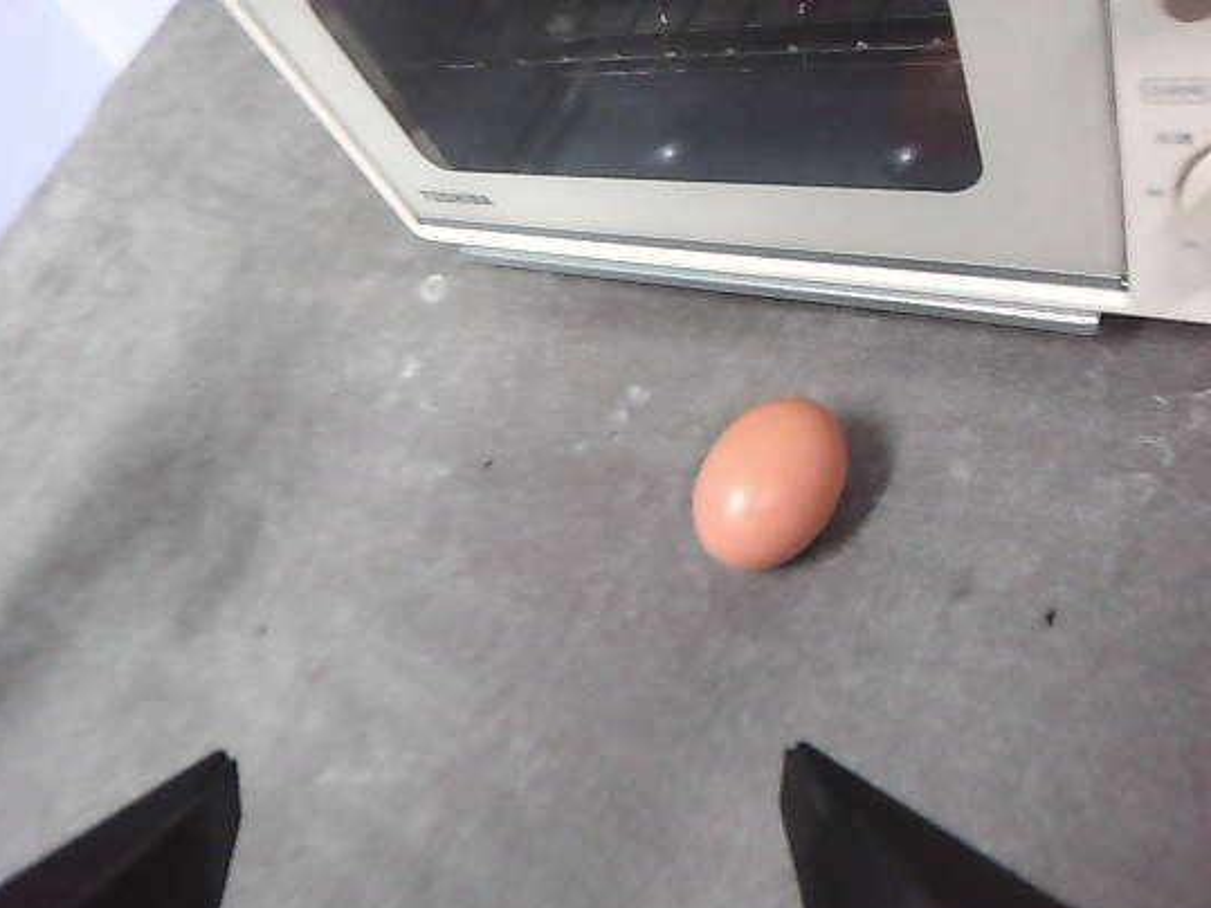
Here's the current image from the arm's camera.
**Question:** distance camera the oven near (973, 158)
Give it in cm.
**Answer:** 27.3cm

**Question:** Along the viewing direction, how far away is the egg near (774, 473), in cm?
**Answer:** 31.1cm

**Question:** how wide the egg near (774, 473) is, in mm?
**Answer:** 43mm

